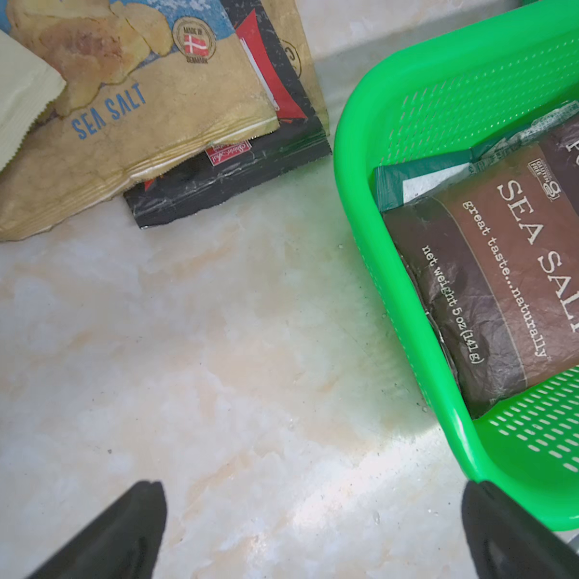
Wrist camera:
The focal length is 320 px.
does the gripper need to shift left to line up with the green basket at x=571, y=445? No
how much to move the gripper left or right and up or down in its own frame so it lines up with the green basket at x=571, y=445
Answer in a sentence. It's 17.1 cm right and 8.0 cm down.
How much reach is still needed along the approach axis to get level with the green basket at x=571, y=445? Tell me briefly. 8.5 cm forward.
